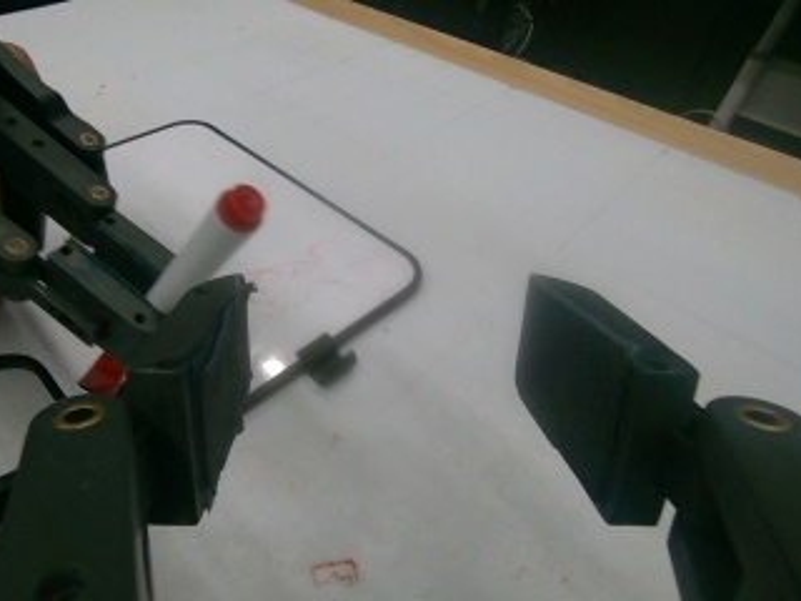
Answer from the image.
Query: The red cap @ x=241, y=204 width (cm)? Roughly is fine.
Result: I'd put it at 1 cm.
